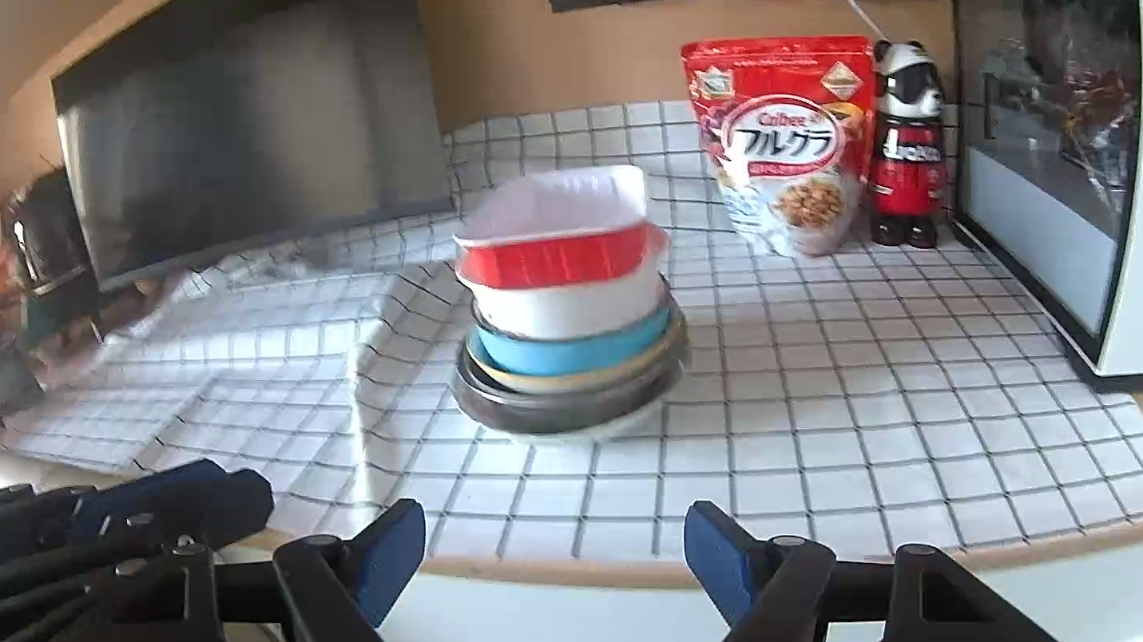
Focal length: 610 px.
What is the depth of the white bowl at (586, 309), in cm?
40.7
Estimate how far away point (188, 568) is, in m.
0.076
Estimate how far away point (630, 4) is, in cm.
65.8
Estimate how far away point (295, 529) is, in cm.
46.2
